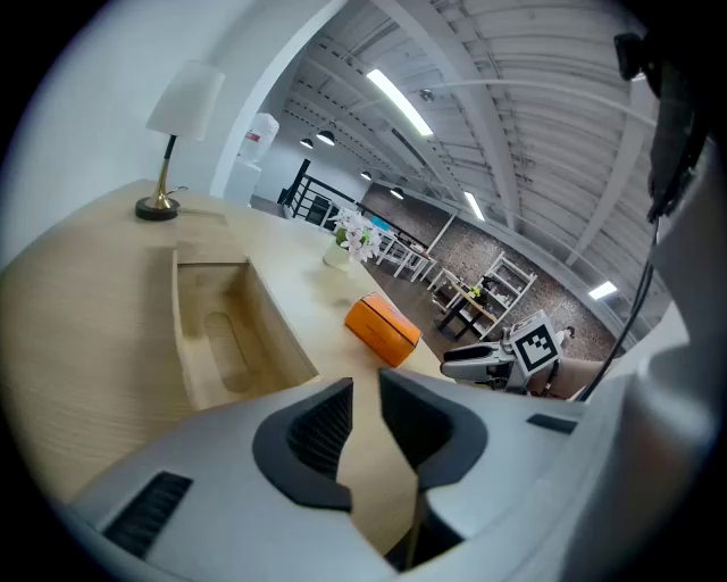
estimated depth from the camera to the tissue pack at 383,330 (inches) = 13.4
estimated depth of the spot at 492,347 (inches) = 10.6
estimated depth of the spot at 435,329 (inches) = 106.3
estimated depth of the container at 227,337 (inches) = 7.7
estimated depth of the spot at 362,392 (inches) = 10.1
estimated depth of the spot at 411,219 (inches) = 205.6
